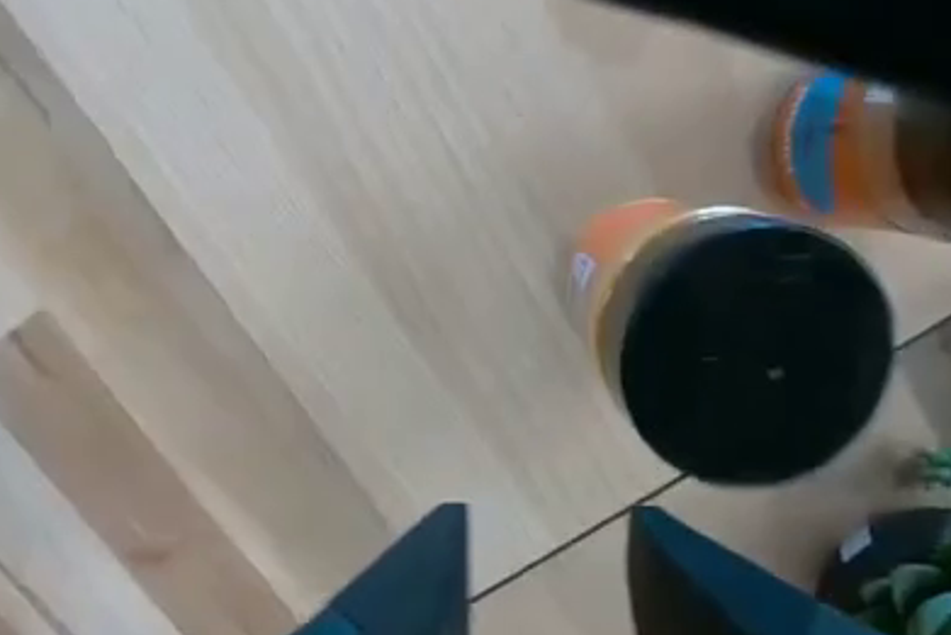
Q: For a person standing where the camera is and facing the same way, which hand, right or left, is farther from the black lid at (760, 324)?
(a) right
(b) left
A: b
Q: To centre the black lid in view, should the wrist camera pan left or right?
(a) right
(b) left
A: a
